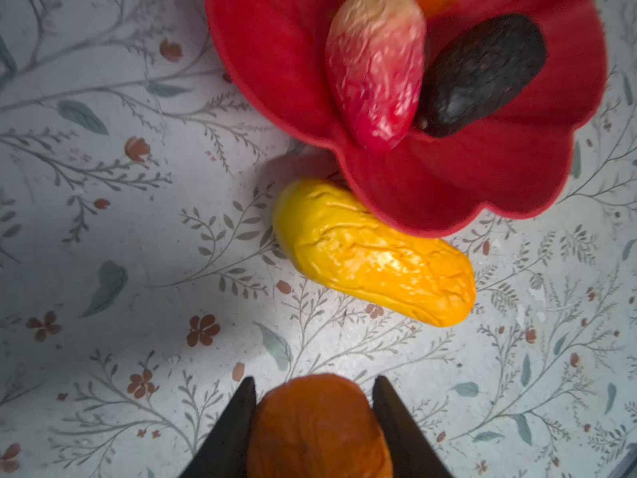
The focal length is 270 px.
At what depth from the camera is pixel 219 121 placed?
148 mm

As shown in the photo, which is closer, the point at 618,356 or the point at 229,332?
the point at 229,332

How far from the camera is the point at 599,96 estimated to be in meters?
0.17

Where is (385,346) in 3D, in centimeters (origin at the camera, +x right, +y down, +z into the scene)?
(4.4, 6.6, 17.7)

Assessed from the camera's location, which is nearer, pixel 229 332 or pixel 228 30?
pixel 228 30

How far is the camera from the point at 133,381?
0.13m

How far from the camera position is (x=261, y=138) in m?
0.16

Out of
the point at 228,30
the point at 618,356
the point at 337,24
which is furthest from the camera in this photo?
the point at 618,356

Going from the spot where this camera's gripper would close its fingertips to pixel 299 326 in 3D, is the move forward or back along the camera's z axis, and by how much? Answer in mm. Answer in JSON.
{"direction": "forward", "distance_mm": 65}

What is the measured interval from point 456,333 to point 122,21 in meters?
0.27

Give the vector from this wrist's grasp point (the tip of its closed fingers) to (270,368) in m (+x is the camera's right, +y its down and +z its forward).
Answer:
(-0.025, 0.018, 0.059)

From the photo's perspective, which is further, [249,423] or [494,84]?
[494,84]

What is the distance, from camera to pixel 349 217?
12.3 centimetres

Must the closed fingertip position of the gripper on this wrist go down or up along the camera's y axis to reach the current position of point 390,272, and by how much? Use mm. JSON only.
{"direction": "up", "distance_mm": 36}

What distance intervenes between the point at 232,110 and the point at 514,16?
17.0 cm

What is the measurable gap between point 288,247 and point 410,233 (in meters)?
0.06

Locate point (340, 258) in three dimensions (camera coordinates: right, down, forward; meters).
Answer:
(0.010, 0.009, 0.124)

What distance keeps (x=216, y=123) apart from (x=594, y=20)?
246 millimetres

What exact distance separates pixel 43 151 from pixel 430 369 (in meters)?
0.25

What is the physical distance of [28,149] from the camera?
121 millimetres

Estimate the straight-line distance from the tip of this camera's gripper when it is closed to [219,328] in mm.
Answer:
72

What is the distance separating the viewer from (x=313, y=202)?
121mm

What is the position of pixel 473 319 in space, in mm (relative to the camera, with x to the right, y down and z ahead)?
(116, 56, 202)

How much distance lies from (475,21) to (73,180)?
278 millimetres

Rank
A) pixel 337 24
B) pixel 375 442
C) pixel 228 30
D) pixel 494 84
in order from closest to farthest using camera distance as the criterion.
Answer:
pixel 375 442 < pixel 228 30 < pixel 337 24 < pixel 494 84

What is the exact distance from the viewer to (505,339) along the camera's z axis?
21.1 centimetres

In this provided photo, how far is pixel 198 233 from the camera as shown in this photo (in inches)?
5.63
